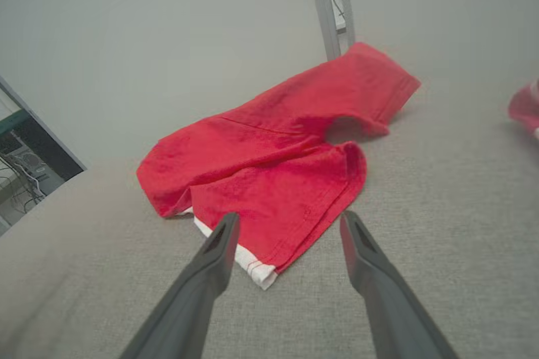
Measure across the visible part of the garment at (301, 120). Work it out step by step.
Actual size ~ 25.5 cm
Opposite edges: (201, 230), (369, 46)
Size in pixels = sqrt((369 - 201)**2 + (230 - 46)**2) = 249 px
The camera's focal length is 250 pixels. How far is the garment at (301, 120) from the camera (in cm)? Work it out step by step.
Depth = focal length * actual size / size in pixels = 250 * 25.5 / 249 = 25.6 cm
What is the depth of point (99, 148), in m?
0.872
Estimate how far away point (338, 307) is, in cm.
15.0
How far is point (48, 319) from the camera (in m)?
0.229
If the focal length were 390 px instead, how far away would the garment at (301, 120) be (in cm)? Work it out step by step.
Depth = focal length * actual size / size in pixels = 390 * 25.5 / 249 = 39.9 cm
